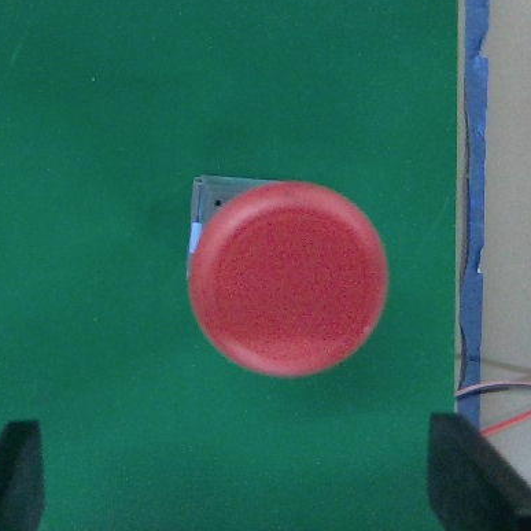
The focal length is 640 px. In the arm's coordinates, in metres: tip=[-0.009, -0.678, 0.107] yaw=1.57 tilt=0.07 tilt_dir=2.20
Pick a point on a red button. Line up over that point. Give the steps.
Red button: at (288, 266)
Going straight down, the gripper lands at: (215, 381)
Gap right in the picture ≈ 0.009 m
Gap up in the picture ≈ 0.046 m
Picture right, in the arm's axes = (cos(yaw), sin(yaw)) = (cos(1.57), sin(1.57)) = (0.001, 1.000)
Picture up, in the arm's axes = (-sin(yaw), cos(yaw)) = (-1.000, 0.001)
Move = gap right × picture right + gap up × picture up = 0.009 × (0.001, 1.000) + 0.046 × (-1.000, 0.001) = (-0.046, 0.009) m
Goal = tip + move = (-0.009, -0.678) + (-0.046, 0.009) = (-0.055, -0.669) m
Length of the move = √((-0.046)² + 0.009²) = 0.047 m
Lined up already (within 0.02 m)? 0.047 ≥ 0.02, so no
